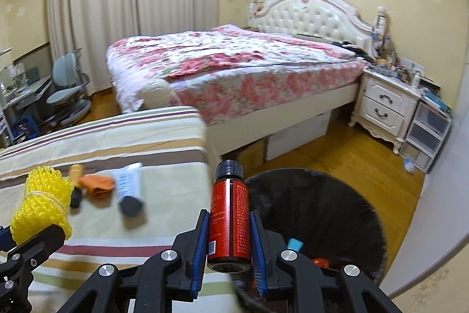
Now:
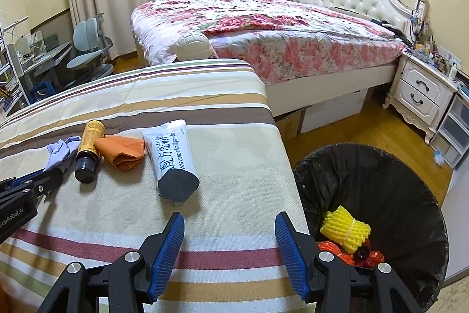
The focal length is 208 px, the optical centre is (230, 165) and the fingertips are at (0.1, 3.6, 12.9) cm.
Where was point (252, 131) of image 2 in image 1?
[185, 169]
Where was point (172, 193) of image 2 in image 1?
[127, 211]
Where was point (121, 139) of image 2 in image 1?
[97, 178]
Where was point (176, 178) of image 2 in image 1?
[128, 202]
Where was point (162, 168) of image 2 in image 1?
[120, 196]
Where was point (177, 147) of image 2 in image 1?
[131, 183]
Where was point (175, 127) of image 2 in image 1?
[133, 168]
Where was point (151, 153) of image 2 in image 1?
[116, 187]
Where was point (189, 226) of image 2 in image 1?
[138, 232]
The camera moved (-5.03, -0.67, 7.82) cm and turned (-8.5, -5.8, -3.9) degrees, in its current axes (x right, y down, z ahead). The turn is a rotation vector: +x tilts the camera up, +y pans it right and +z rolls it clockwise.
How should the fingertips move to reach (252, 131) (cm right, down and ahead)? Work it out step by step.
Match in image 1: (185, 169)
Lens distortion: small
Without the rotation = (185, 169) rotated by (8.5, 5.8, 3.9) degrees = (207, 136)
Disparity in x = 207 - 252 = -45 px
Pixels from centre = 207 - 230 = -23 px
Depth = (focal length * move right - pixels from centre * move ahead) / disparity = (208 * (-5.03) - (-23) * 7.82) / (-45) = (-1046.24 - (-179.86)) / (-45) = -866.38 / (-45) = 19.3 cm
Right of the camera = (x - centre x) * depth / focal length = (252 - 230) * 19.3 / 208 = 2.0 cm
Down from the camera = (y - centre y) * depth / focal length = (131 - 165) * 19.3 / 208 = -3.2 cm
From the fingertips = (right, down, depth) - fingertips = (2.0, -3.2, 19.3) - (0.1, 3.6, 12.9) = (1.9, -6.8, 6.4) cm
Between the fingers? no
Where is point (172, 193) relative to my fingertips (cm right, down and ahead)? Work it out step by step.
Match in image 1: (127, 211)
Lens distortion: too large to triangulate
Depth by eye ~ 13.1 cm
Right of the camera ~ -3.8 cm
Down from the camera ~ 1.9 cm
From the fingertips = (right, down, depth) - fingertips = (-3.8, 1.9, 13.1) - (0.1, 3.6, 12.9) = (-3.9, -1.7, 0.2) cm
Between the fingers? maybe
